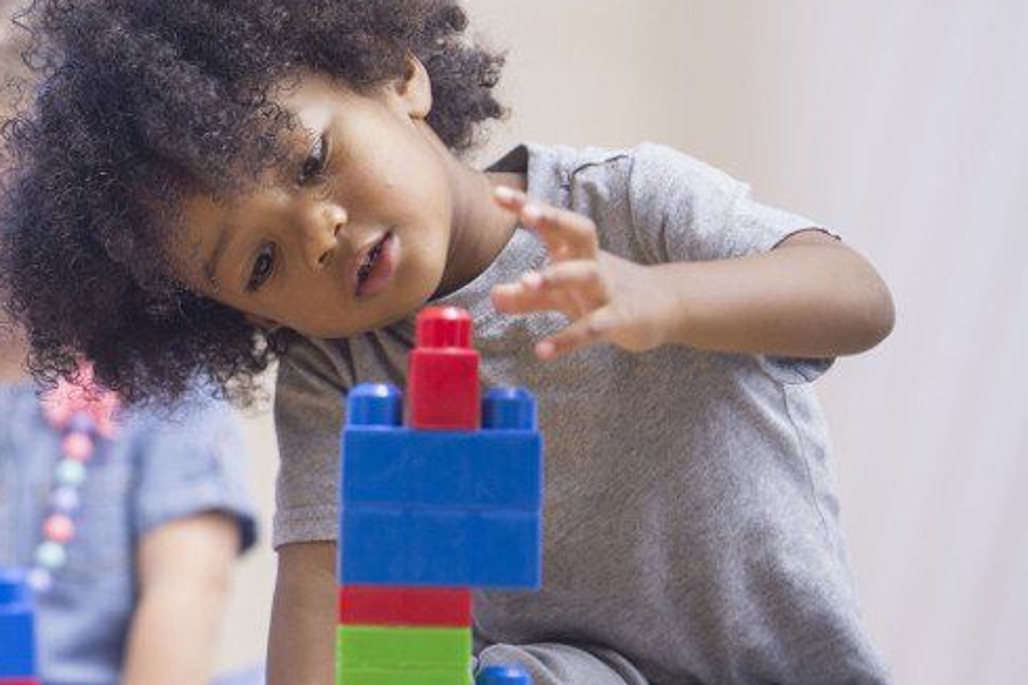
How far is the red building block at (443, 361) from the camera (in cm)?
190.4
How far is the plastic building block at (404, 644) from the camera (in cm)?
190.2
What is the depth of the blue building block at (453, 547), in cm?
189.7
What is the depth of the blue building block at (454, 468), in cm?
189.6
